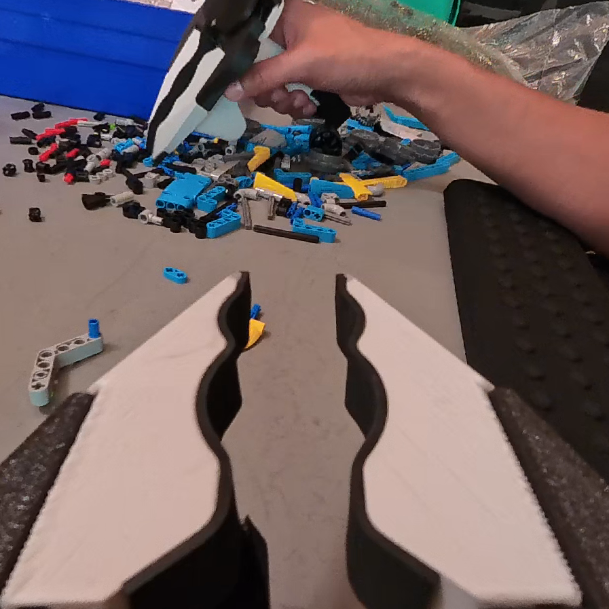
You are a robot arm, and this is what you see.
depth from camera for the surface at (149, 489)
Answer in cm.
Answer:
It's roughly 7 centimeters from the lens.
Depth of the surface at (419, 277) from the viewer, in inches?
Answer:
Somewhere near 15 inches.
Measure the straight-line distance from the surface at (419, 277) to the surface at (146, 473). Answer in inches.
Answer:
My estimate is 13 inches.
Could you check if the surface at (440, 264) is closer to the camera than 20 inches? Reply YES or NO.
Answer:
YES
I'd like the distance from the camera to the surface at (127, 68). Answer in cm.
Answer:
The surface at (127, 68) sits about 51 centimeters away.
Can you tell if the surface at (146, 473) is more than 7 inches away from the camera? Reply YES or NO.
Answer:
NO
